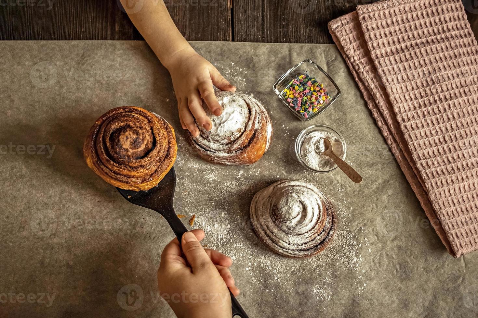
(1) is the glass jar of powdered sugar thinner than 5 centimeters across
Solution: No
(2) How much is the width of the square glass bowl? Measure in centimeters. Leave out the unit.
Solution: 8.1
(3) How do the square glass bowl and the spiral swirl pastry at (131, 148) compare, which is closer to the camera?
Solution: spiral swirl pastry
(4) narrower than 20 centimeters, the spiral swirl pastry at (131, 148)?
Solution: Yes
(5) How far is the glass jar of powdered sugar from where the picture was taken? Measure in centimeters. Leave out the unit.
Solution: 56.5
